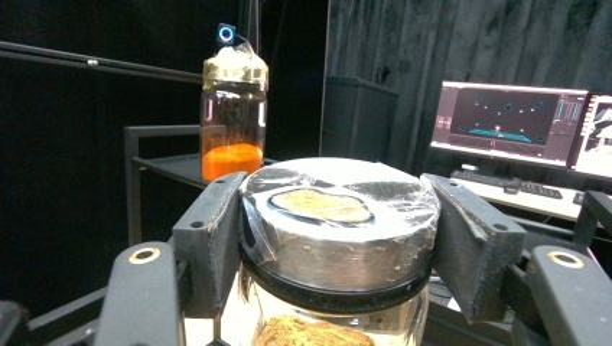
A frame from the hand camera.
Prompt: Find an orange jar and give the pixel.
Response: <233, 114>

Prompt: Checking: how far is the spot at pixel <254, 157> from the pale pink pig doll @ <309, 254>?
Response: I can't see the pale pink pig doll here.

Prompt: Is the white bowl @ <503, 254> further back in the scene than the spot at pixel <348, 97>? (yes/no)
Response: I can't answer that: there isn't a white bowl in the photo.

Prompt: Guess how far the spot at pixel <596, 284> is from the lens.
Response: 2.4 inches

